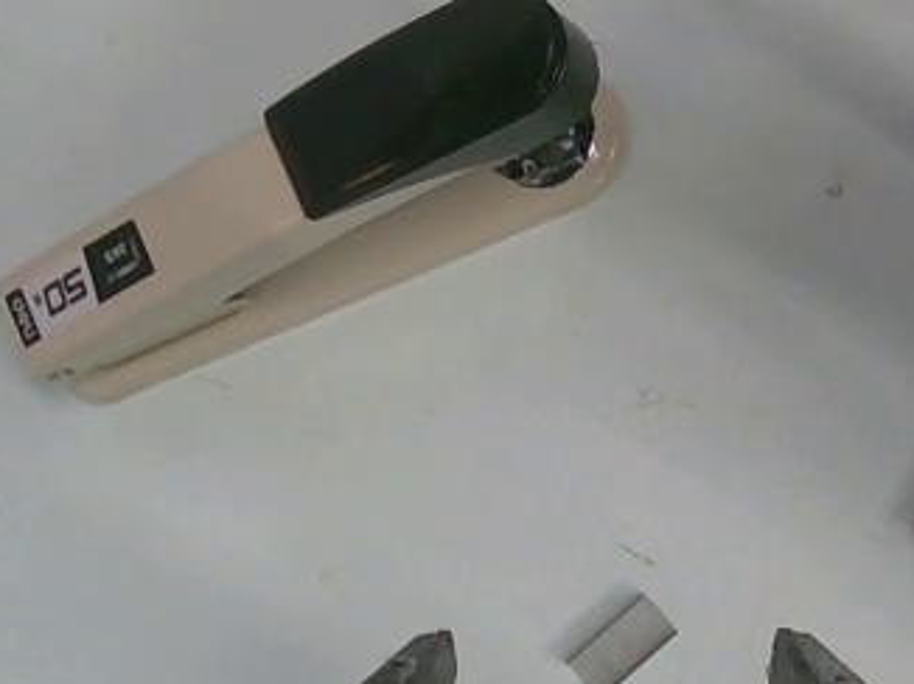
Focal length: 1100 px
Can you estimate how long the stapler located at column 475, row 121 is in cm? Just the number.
14.3
